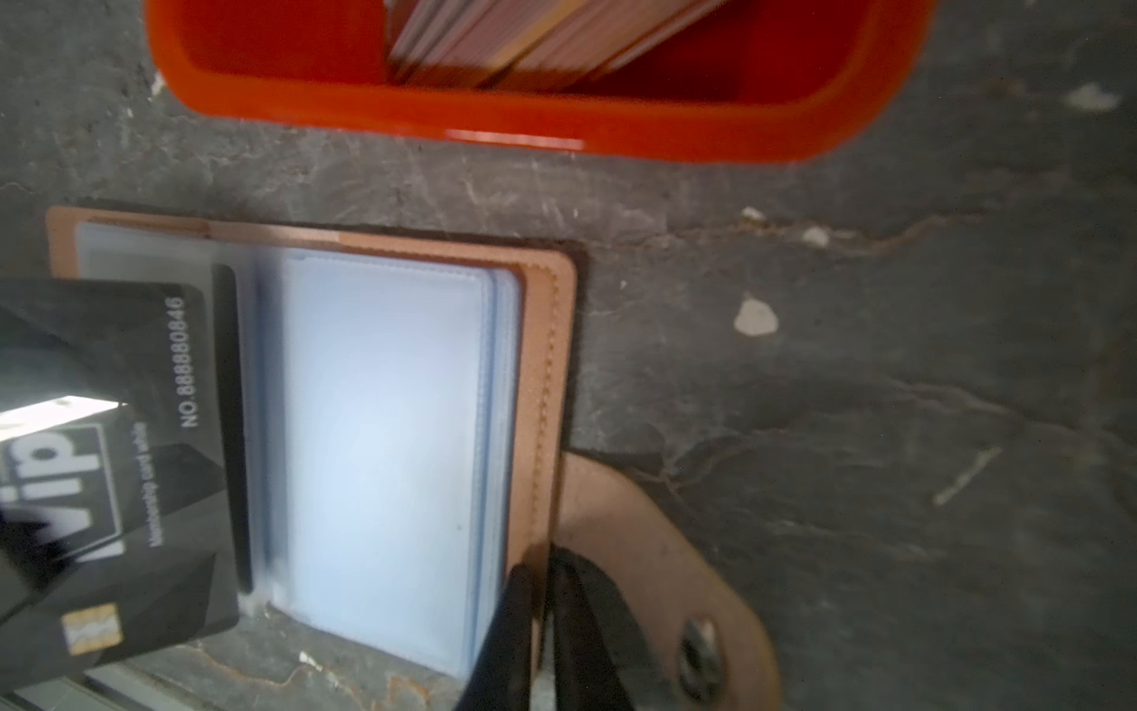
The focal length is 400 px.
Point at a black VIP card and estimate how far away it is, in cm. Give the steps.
Pixel: (112, 460)
Opposite edges: (118, 282), (118, 659)
Apparent size = 659 − 282 = 377 px
Actual size ≈ 8.5 cm
Depth = focal length × actual size / apparent size = 400 × 8.5 / 377 = 9.0 cm
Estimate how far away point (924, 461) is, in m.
0.074
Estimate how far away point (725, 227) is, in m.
0.077
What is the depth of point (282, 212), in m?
0.104
